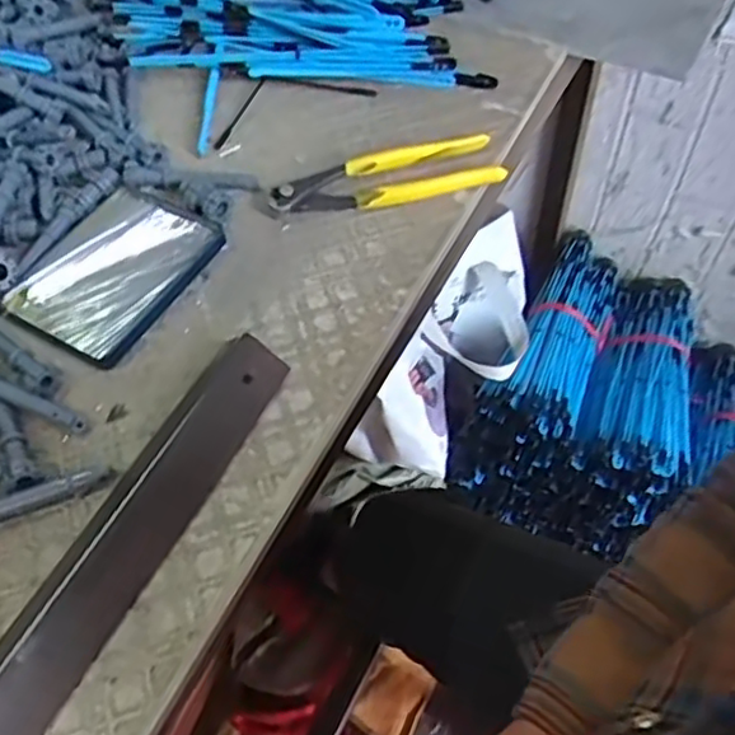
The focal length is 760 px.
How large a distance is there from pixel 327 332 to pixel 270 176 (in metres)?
0.148

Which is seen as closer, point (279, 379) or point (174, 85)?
point (279, 379)

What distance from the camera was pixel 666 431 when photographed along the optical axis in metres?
0.813

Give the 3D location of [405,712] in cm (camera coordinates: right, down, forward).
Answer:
(4.9, 45.2, 99.7)

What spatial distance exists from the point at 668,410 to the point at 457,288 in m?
0.267

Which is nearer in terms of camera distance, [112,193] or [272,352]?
[272,352]

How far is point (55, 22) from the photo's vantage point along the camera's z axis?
622 mm

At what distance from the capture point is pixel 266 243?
0.522 m

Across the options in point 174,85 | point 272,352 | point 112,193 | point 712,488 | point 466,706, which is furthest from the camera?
point 466,706

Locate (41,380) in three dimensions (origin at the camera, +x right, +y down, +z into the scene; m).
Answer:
(-0.192, 0.008, 0.449)

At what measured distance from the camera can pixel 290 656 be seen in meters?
0.998

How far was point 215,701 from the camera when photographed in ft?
3.307

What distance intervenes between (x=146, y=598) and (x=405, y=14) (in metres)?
0.484

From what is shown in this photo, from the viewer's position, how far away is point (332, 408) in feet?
1.461

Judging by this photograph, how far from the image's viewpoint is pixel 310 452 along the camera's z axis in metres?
0.434

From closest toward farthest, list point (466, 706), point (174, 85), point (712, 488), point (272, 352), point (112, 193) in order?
point (712, 488) → point (272, 352) → point (112, 193) → point (174, 85) → point (466, 706)

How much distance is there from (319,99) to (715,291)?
605 mm

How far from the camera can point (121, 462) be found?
0.435 meters

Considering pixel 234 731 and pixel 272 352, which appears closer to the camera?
pixel 272 352

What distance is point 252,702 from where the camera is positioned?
1.008 m

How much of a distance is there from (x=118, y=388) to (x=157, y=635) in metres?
0.153

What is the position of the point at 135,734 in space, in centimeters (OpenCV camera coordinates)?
(-10.8, 17.1, 35.6)

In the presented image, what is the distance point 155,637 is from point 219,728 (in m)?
0.723
